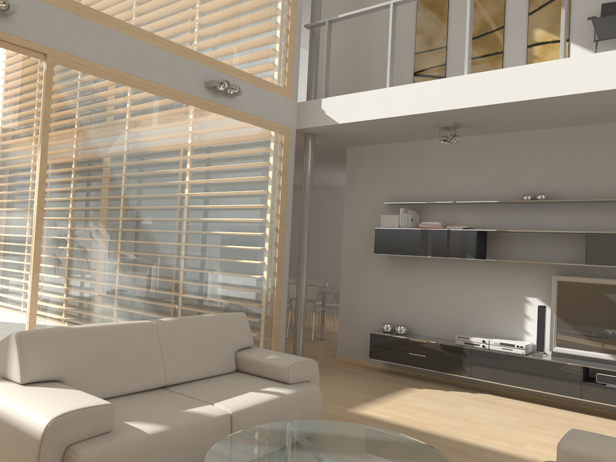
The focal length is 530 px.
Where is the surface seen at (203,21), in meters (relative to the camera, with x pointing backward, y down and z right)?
(-4.86, -1.91, -0.96)

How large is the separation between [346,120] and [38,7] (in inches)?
116

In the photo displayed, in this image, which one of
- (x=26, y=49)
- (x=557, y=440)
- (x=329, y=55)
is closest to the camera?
(x=26, y=49)

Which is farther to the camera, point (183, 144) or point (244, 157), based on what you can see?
point (244, 157)

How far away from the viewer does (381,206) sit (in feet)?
21.3

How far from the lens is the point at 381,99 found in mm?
5289

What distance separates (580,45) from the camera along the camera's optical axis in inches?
205

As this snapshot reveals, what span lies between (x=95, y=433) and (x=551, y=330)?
4.25m

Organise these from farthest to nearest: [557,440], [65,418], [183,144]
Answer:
1. [183,144]
2. [557,440]
3. [65,418]

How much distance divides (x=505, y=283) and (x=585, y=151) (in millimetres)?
1498

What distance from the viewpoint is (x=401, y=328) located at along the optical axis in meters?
6.02

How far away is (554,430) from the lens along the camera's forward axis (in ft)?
14.3

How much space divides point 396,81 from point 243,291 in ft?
10.4

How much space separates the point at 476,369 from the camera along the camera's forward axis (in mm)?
5360

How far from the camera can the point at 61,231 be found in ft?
12.7

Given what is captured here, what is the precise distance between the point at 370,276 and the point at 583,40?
11.0ft

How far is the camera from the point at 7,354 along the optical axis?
2.90 metres

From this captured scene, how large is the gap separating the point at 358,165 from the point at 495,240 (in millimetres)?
1966

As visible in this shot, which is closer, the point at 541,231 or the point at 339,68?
the point at 541,231

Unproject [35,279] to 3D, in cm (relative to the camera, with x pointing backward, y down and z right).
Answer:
(-372, 34, -190)

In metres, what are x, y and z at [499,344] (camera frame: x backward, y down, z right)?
(-5.27, 1.13, 1.89)

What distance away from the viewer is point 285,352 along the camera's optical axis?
23.1 feet
